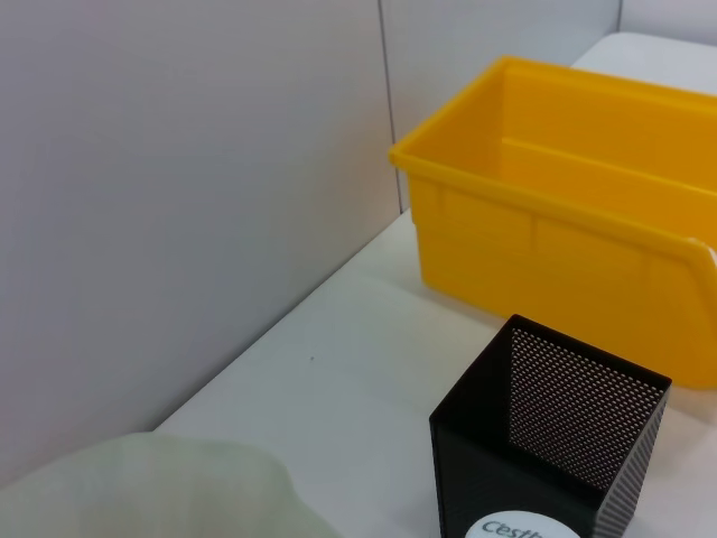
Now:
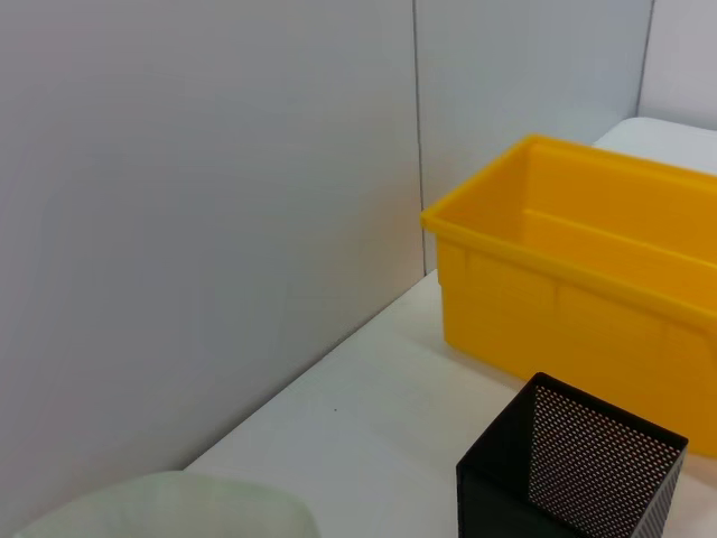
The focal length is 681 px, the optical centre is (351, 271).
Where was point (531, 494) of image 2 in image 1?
[510, 438]
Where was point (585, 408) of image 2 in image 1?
[563, 350]
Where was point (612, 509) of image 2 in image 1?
[594, 449]
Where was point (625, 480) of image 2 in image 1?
[607, 421]
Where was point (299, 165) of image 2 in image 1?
[255, 103]
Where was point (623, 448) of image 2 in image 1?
[604, 390]
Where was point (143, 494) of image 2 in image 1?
[110, 460]
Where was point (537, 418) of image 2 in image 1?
[515, 361]
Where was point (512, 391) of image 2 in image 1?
[490, 334]
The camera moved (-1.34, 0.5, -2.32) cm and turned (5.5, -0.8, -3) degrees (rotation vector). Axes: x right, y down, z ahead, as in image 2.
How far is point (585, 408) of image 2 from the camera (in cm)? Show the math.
In image 1: (563, 350)
Lens distortion: small
Without the rotation = (563, 350) rotated by (-5.5, 0.8, 3) degrees = (571, 429)
Shift in y = 429 - 408 = 21 px
Pixels from centre = 429 - 271 = 158 px
Depth = (focal length * move down - pixels from centre * move ahead) / shift = (681 * 0.5 - 158 * (-2.32)) / 21 = (340.5 - (-366.56)) / 21 = 707.06 / 21 = 33.7 cm
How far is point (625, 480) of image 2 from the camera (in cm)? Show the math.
In image 1: (607, 421)
Lens distortion: small
Without the rotation = (607, 421) rotated by (-5.5, 0.8, 3) degrees = (615, 506)
Shift in y = 506 - 480 = 26 px
Pixels from centre = 506 - 271 = 235 px
Depth = (focal length * move down - pixels from centre * move ahead) / shift = (681 * 0.5 - 235 * (-2.32)) / 26 = (340.5 - (-545.2)) / 26 = 885.7 / 26 = 34.1 cm
